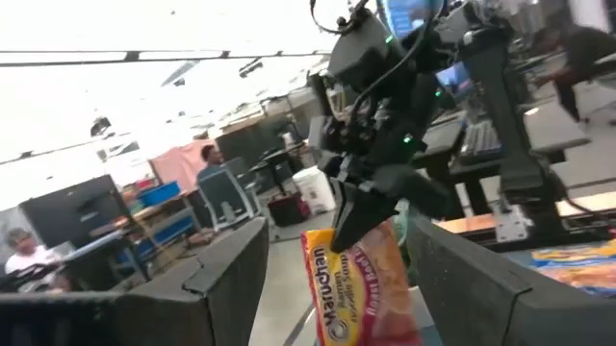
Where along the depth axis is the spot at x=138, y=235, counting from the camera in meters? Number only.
3.22

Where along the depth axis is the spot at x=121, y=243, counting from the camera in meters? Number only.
3.07

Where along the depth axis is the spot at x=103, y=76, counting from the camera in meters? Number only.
4.12

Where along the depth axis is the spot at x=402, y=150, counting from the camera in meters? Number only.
0.32

